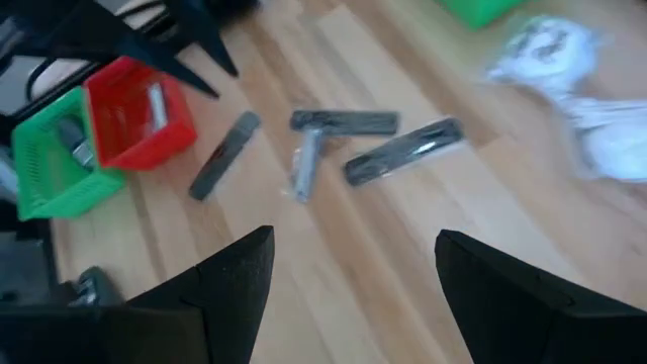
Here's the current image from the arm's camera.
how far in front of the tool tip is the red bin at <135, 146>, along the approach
274 mm forward.
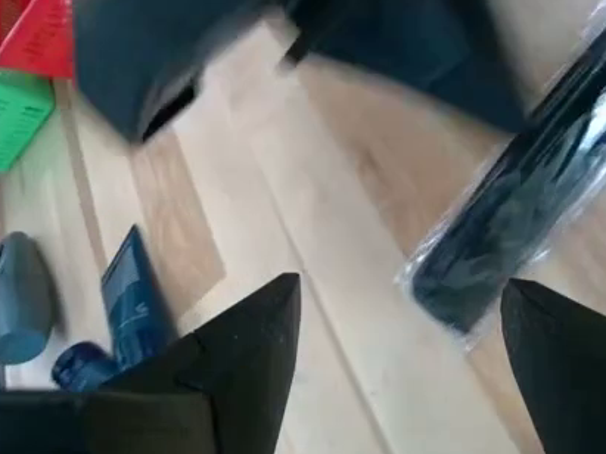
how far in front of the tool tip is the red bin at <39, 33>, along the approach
262 mm forward.
